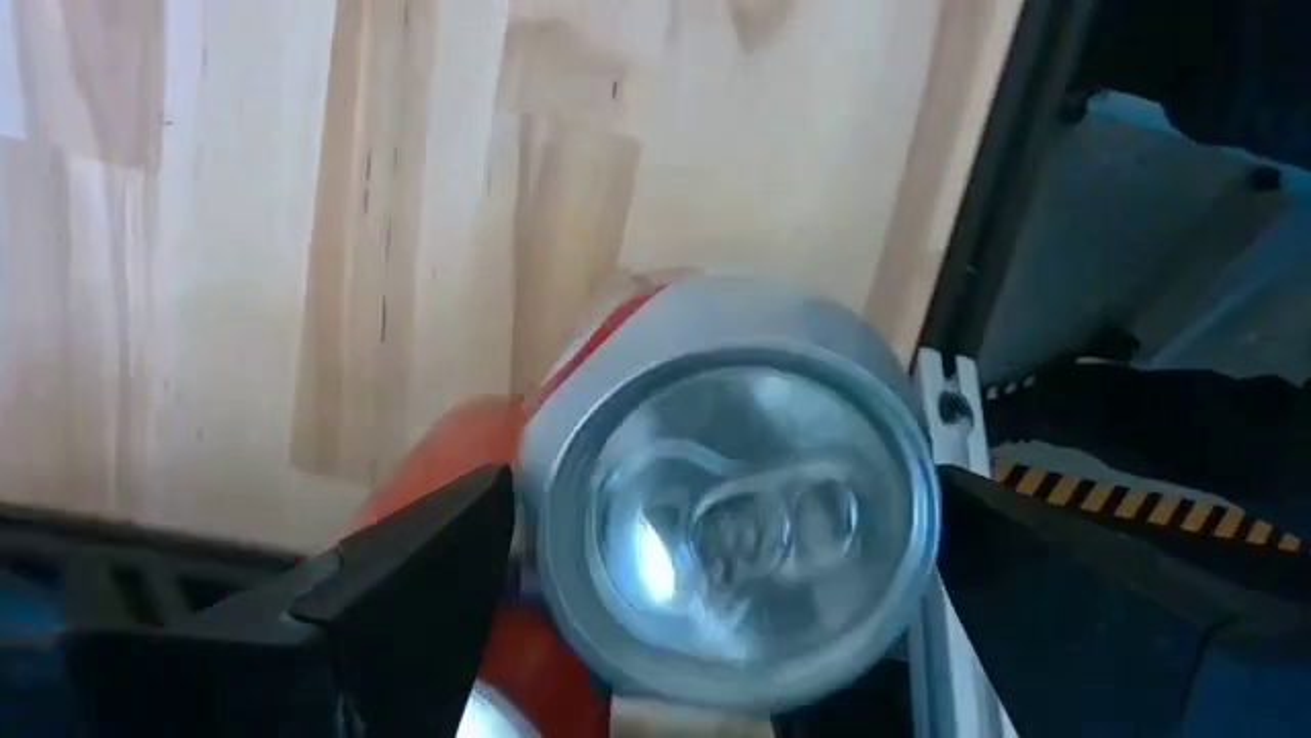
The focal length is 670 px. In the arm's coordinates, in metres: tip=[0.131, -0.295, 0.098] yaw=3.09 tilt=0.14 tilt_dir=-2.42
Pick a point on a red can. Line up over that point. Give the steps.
Red can: at (715, 511)
Where the gripper would land: (722, 491)
Offset right in the image ≈ -0.004 m
Offset up in the image ≈ 0.005 m (measured in the arm's xy plane; from this camera angle, the point appears below the landing spot)
Image right, in the arm's axes = (cos(yaw), sin(yaw)) = (cos(3.09), sin(3.09)) = (-0.999, 0.052)
Image up, in the arm's axes = (-sin(yaw), cos(yaw)) = (-0.052, -0.999)
Move = offset right × image right + offset up × image up = -0.004 × (-0.999, 0.052) + 0.005 × (-0.052, -0.999) = (0.004, -0.005) m
New position = tip + move = (0.131, -0.295) + (0.004, -0.005) = (0.135, -0.300) m
Distance to move = √(0.004² + (-0.005)²) = 0.006 m
Lined up already (within 0.02 m)? 0.006 < 0.02, so yes
